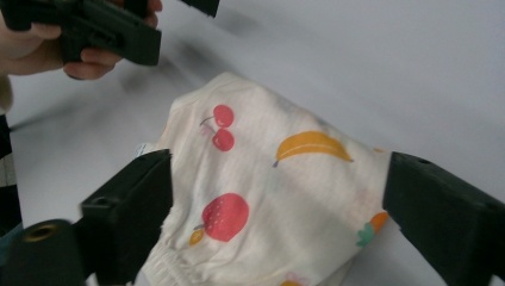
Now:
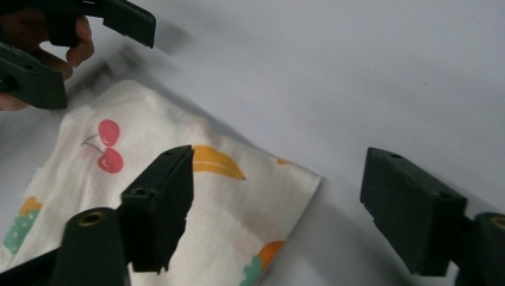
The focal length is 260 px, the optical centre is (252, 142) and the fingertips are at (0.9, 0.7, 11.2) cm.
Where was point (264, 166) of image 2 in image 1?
[368, 152]
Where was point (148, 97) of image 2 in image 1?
[256, 88]
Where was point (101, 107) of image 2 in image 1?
[212, 94]
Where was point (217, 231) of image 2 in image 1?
[331, 202]
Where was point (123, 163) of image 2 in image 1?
[233, 143]
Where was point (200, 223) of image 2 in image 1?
[315, 195]
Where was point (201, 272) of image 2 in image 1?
[316, 234]
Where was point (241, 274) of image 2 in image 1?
[355, 236]
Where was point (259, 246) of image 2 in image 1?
[369, 215]
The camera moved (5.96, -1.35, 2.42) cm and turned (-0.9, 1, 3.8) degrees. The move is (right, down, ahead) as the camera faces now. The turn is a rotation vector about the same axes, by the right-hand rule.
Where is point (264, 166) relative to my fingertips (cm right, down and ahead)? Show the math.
Match in image 1: (368, 152)
Lens distortion: small
With the camera's turn undone = (368, 152) rotated by (0.9, -1, -3.8) degrees = (363, 140)
Disparity in x = 363 - 264 = 99 px
Pixels from centre = 363 - 252 = 111 px
Depth = (focal length * move right - pixels from centre * move ahead) / disparity = (260 * 5.96 - 111 * 2.42) / 99 = (1549.6 - 268.62) / 99 = 1280.98 / 99 = 12.9 cm
Right of the camera = (x - centre x) * depth / focal length = (264 - 252) * 12.9 / 260 = 0.6 cm
Down from the camera = (y - centre y) * depth / focal length = (166 - 142) * 12.9 / 260 = 1.2 cm
From the fingertips = (right, down, depth) - fingertips = (0.6, 1.2, 12.9) - (0.9, 0.7, 11.2) = (-0.3, 0.5, 1.7) cm
Between the fingers? maybe
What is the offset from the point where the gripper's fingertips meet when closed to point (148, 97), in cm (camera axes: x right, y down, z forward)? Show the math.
Match in image 1: (256, 88)
Lens distortion: small
With the camera's turn undone = (256, 88) rotated by (0.9, -1, -3.8) degrees = (248, 84)
Disparity in x = 248 - 148 = 100 px
Pixels from centre = 248 - 252 = -4 px
Depth = (focal length * move right - pixels from centre * move ahead) / disparity = (260 * 5.96 - (-4) * 2.42) / 100 = (1549.6 - (-9.68)) / 100 = 1559.28 / 100 = 15.6 cm
Right of the camera = (x - centre x) * depth / focal length = (148 - 252) * 15.6 / 260 = -6.2 cm
Down from the camera = (y - centre y) * depth / focal length = (97 - 142) * 15.6 / 260 = -2.7 cm
From the fingertips = (right, down, depth) - fingertips = (-6.2, -2.7, 15.6) - (0.9, 0.7, 11.2) = (-7.1, -3.4, 4.4) cm
Between the fingers? no
